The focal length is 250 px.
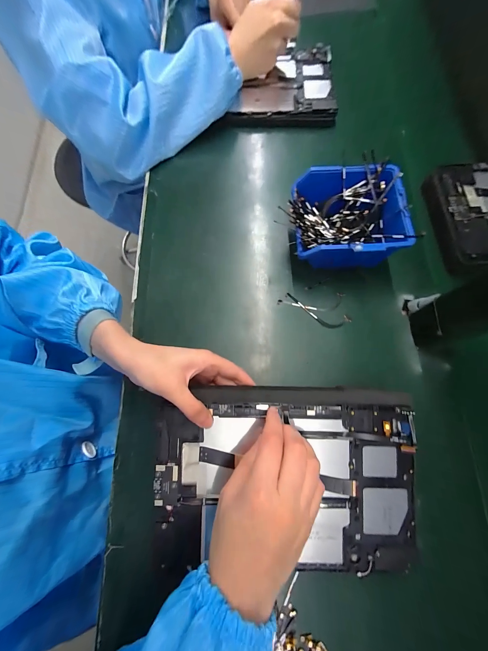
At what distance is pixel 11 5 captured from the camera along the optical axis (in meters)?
0.366

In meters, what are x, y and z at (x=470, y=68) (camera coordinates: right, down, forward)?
(0.639, -0.711, 0.751)

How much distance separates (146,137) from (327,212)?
0.915ft

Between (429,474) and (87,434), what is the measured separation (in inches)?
16.53

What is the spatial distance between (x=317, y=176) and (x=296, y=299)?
0.150 meters

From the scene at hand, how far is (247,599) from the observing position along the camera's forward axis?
0.472 ft

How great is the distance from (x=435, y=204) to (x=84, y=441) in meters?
0.542

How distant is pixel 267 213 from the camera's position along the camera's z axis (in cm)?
36.7

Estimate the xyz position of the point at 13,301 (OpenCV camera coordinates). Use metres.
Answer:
(-0.217, -0.020, 0.241)

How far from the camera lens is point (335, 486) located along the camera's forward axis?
8.39 inches

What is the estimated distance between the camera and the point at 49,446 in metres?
0.212

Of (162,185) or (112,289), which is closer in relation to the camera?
(112,289)

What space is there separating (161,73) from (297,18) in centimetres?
22.0

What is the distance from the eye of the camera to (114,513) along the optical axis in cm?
24.4

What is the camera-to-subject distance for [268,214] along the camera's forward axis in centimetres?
36.6

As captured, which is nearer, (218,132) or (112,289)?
(112,289)

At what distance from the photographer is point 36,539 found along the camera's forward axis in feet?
0.581

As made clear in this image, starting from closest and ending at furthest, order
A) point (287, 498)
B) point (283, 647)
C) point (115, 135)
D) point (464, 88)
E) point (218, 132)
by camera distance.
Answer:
point (287, 498)
point (283, 647)
point (115, 135)
point (218, 132)
point (464, 88)

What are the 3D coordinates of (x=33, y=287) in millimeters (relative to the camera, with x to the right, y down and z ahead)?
(-200, -34, 245)

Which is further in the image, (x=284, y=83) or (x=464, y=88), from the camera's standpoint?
(x=464, y=88)

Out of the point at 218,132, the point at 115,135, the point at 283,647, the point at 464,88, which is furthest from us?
the point at 464,88

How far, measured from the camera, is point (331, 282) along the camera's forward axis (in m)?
0.328

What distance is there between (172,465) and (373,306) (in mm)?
293
